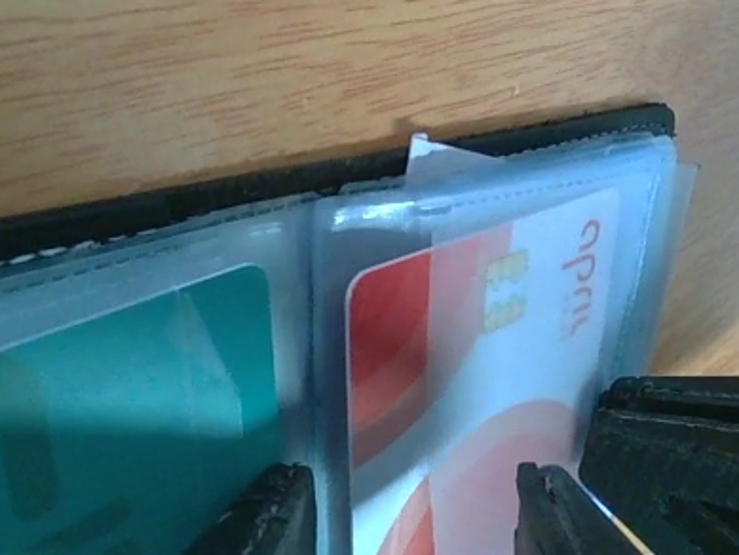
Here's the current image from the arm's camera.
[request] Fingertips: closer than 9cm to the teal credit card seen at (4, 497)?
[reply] yes
